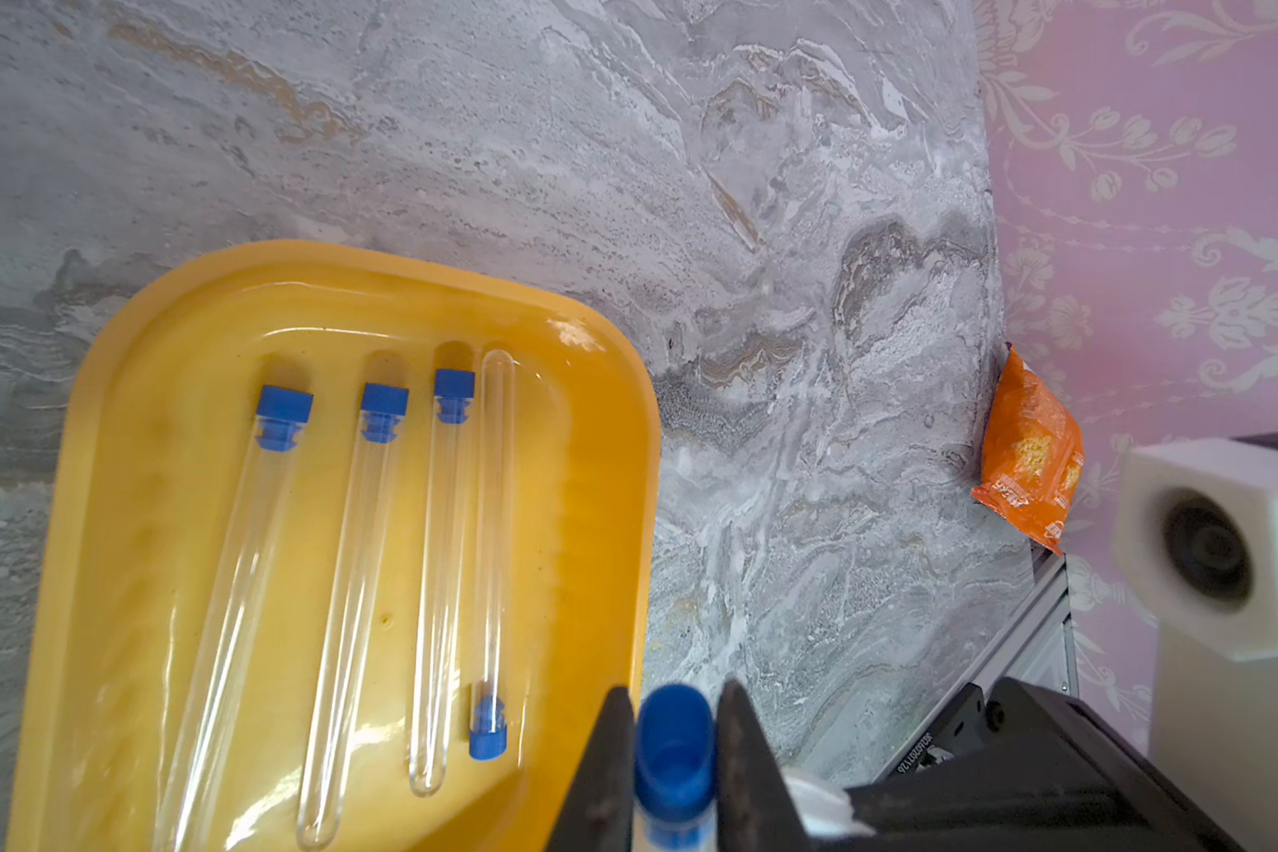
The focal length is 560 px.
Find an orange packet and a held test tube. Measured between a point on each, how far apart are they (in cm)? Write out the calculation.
Orange packet: pixel (1027, 458), depth: about 46.8 cm
Held test tube: pixel (674, 755), depth: about 8.6 cm
Gap across the image: about 29.7 cm
Depth gap = 46.8 - 8.6 = 38.2 cm
Straight-line distance = sqrt(gap across the image^2 + depth gap^2) = sqrt(29.7^2 + 38.2^2) = 48.4 cm
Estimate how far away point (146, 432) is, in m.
0.162
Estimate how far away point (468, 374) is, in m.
0.226
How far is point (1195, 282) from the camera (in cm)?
47.5
